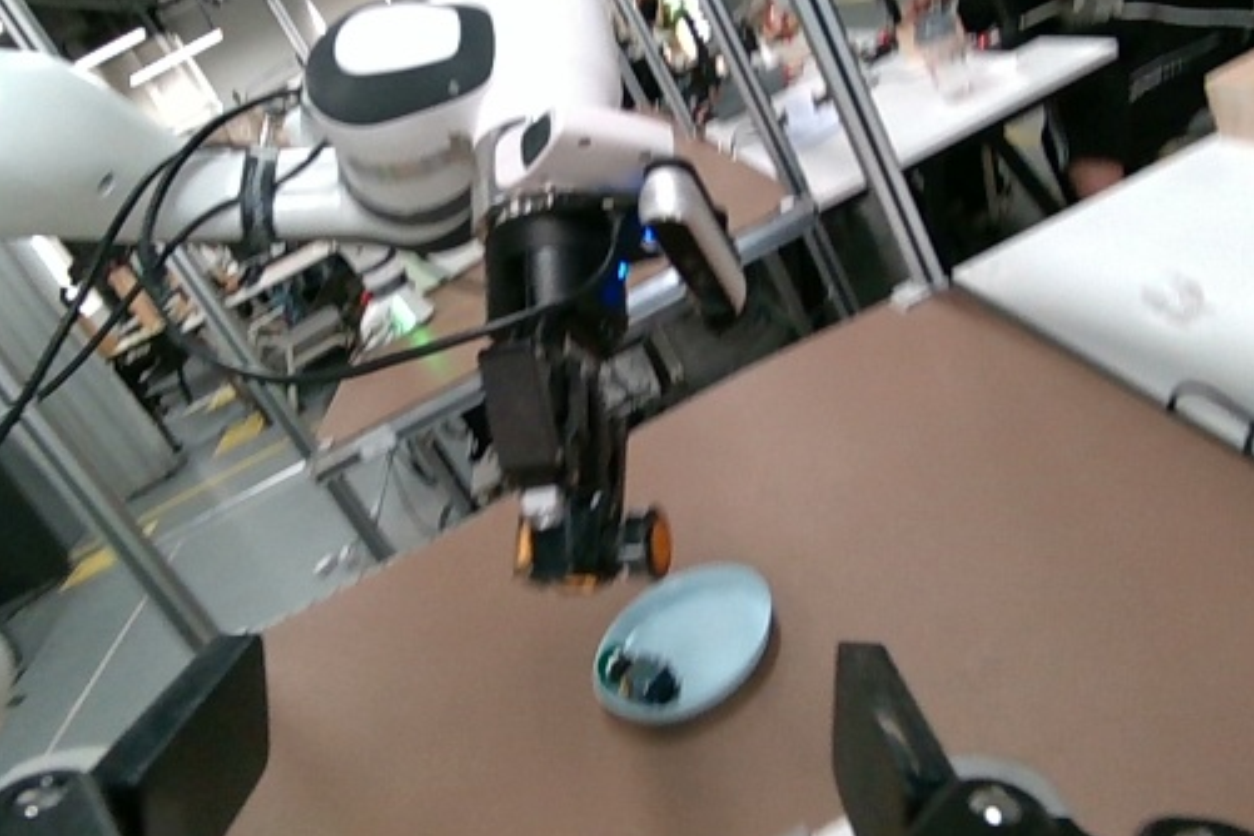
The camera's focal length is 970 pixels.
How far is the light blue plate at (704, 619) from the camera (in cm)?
93.5
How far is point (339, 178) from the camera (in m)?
0.60
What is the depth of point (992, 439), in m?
0.99
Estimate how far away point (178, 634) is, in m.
1.38
